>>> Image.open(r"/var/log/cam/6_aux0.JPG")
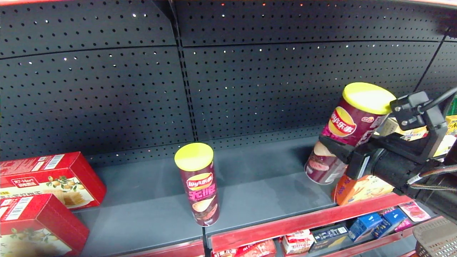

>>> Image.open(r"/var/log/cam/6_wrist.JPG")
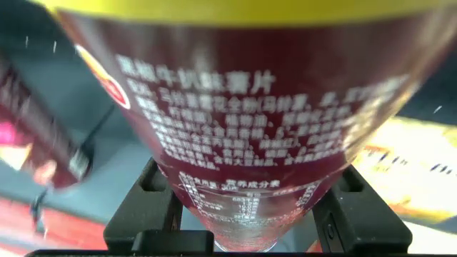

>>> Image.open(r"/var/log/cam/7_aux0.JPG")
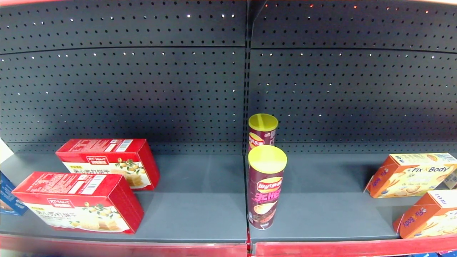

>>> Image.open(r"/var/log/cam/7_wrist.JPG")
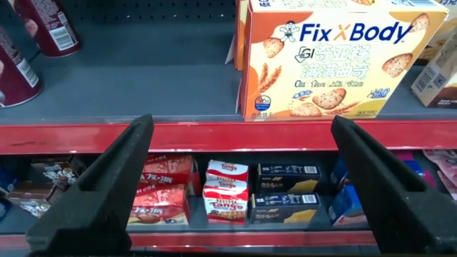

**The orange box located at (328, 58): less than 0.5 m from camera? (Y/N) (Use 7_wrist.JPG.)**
Y

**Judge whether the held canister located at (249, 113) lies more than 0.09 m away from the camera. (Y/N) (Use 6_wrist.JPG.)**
N

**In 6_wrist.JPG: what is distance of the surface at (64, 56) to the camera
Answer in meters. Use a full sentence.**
The surface at (64, 56) appears at a camera distance of 0.494 m.

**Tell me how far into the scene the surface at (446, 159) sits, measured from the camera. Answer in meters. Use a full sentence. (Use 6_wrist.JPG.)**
The surface at (446, 159) appears at a camera distance of 0.189 m.

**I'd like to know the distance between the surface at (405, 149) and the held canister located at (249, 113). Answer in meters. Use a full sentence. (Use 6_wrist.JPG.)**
Taking depth into account, the surface at (405, 149) and the held canister located at (249, 113) are 0.209 m apart.

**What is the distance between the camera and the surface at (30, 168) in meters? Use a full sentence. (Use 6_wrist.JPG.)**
The surface at (30, 168) appears at a camera distance of 0.265 m.

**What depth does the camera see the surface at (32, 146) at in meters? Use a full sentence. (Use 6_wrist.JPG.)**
The z-distance from the camera to the surface at (32, 146) is 0.246 m.

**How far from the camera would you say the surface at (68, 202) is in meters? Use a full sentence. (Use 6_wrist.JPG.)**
The surface at (68, 202) appears at a camera distance of 0.320 m.

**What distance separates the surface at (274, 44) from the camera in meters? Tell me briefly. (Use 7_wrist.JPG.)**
The camera depth at the surface at (274, 44) is 0.220 m.

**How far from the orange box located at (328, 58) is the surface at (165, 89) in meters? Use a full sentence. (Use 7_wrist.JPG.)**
A straight line from the surface at (165, 89) to the orange box located at (328, 58) would be 0.232 m long.

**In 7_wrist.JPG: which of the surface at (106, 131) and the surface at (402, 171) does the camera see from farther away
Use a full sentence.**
Seen from the camera, of the surface at (106, 131) and the surface at (402, 171) the further one is the surface at (106, 131).

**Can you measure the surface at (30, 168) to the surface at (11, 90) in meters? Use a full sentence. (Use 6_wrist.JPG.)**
The Euclidean distance from the surface at (30, 168) to the surface at (11, 90) measures 0.099 m.

